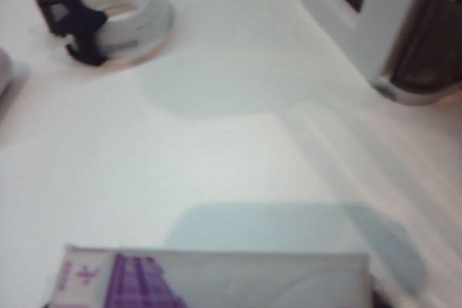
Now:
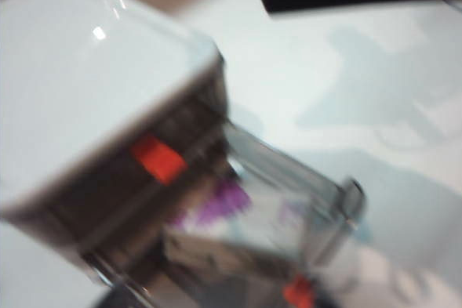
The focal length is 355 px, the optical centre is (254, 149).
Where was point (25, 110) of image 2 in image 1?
out of view
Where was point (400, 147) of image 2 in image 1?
out of view
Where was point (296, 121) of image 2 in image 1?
out of view
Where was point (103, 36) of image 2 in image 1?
out of view
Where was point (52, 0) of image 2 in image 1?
out of view
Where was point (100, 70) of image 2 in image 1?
out of view
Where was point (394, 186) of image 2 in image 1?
out of view
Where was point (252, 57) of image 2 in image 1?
out of view
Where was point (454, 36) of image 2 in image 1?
out of view
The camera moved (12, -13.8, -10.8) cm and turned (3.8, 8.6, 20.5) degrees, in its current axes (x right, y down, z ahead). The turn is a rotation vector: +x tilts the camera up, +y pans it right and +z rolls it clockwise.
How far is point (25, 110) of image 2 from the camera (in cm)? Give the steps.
In image 1: out of view, so can't triangulate
Estimated depth ≈ 17.0 cm
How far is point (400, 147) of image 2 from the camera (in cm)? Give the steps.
In image 1: out of view, so can't triangulate
Estimated depth ≈ 33.0 cm
